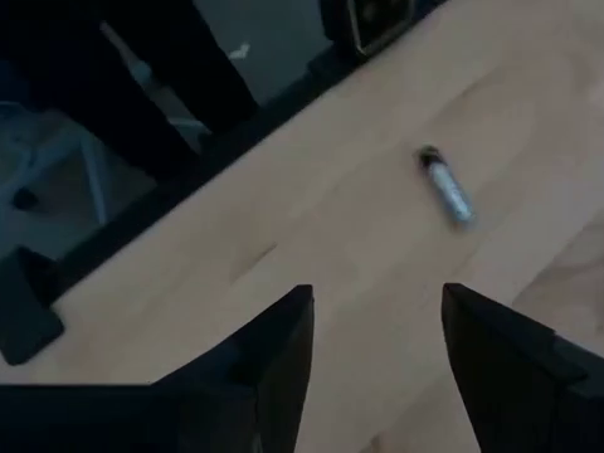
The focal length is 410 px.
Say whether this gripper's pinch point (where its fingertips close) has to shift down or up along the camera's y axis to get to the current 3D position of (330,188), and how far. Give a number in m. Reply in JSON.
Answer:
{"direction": "up", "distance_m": 0.039}

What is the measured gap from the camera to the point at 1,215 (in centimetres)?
123.9

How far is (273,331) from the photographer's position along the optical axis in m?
0.078

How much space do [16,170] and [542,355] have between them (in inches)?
60.63

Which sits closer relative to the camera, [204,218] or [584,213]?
[584,213]

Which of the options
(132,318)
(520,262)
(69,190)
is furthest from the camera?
(69,190)

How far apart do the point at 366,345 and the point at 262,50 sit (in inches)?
60.17

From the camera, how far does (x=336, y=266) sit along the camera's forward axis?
19.1cm

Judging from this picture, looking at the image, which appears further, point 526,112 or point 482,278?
point 526,112

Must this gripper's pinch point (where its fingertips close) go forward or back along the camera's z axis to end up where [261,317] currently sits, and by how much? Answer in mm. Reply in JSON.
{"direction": "back", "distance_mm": 23}

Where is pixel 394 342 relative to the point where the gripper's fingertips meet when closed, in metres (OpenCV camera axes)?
(0.020, 0.030, 0.062)

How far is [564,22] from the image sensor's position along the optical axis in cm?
22.6

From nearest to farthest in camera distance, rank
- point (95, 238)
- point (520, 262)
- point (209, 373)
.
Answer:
point (209, 373) < point (520, 262) < point (95, 238)

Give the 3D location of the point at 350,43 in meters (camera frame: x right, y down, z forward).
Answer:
(0.027, -0.100, 0.223)

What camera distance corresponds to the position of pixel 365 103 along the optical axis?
0.229 m

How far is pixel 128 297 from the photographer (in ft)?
0.677

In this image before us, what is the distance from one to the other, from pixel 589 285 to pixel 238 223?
163 millimetres

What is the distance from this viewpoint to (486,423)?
7.8cm

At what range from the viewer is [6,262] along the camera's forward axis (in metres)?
0.218

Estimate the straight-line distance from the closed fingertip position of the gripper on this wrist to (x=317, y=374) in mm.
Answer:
78

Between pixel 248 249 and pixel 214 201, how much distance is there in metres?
0.036

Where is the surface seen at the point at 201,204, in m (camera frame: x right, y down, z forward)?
(-0.052, -0.012, 0.222)

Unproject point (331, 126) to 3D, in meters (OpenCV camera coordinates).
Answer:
(0.017, -0.055, 0.227)

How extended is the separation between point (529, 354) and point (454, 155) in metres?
0.156

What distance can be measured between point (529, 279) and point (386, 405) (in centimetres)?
8.1

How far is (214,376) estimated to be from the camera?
0.202ft

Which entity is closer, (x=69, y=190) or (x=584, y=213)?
(x=584, y=213)
